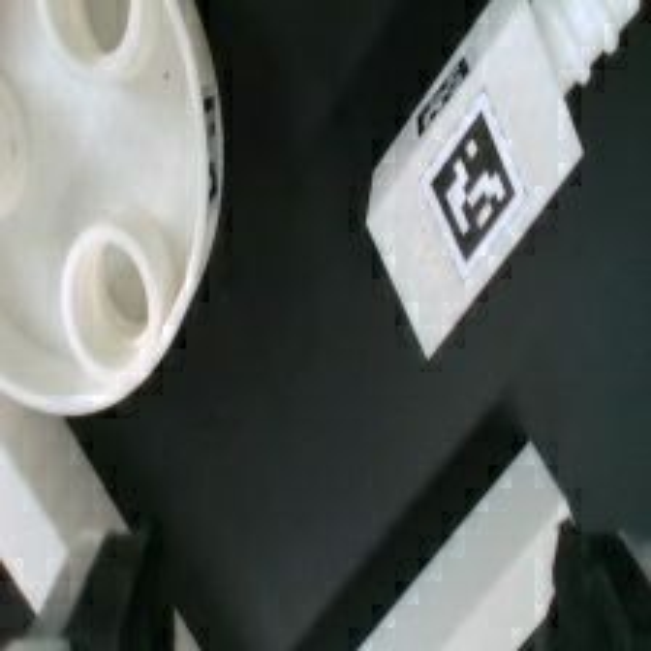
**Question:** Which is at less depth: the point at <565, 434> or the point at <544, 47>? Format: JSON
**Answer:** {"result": "point at <544, 47>"}

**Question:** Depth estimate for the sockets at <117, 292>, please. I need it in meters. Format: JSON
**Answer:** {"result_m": 0.178}

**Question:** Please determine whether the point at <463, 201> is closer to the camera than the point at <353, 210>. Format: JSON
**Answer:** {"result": true}

